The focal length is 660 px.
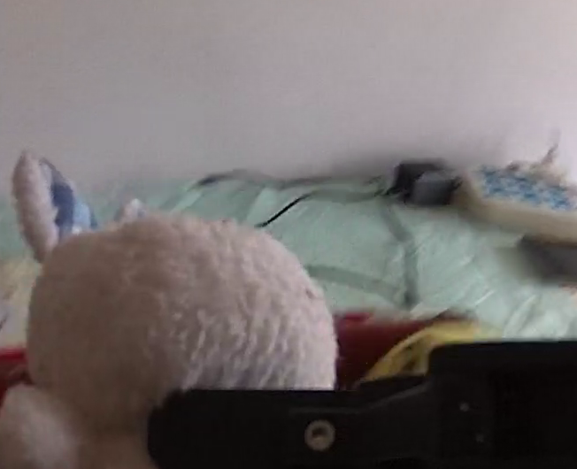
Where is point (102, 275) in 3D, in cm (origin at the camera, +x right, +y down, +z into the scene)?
(-3.4, 0.7, 11.7)

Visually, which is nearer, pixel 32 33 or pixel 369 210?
pixel 32 33

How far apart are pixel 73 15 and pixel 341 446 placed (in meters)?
0.589

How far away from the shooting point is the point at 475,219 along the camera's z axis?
0.733 m

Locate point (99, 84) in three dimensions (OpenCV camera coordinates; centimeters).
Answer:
(-18.2, -15.4, 62.9)

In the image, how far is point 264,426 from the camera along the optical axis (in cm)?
9.8

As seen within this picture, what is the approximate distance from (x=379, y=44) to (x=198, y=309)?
0.633m

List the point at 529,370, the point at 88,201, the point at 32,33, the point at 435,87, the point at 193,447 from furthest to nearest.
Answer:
the point at 435,87 > the point at 88,201 > the point at 32,33 > the point at 193,447 > the point at 529,370

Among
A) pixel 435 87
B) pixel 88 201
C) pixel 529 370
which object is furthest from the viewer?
pixel 435 87

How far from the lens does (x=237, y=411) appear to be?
0.331ft

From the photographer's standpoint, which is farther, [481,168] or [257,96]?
[481,168]

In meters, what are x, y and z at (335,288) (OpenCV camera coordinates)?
(0.041, 0.047, 0.573)

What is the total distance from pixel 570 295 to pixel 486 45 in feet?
0.986

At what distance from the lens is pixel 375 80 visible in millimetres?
715

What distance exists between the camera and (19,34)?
1.899 ft

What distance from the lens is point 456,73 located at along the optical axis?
2.423 feet

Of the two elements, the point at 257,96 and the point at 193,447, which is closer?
the point at 193,447

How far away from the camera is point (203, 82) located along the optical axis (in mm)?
662

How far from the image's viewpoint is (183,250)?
0.391ft

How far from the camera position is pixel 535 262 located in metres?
0.659

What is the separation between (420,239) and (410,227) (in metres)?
0.022

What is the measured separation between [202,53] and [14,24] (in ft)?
0.611

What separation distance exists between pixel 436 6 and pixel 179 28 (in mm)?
277
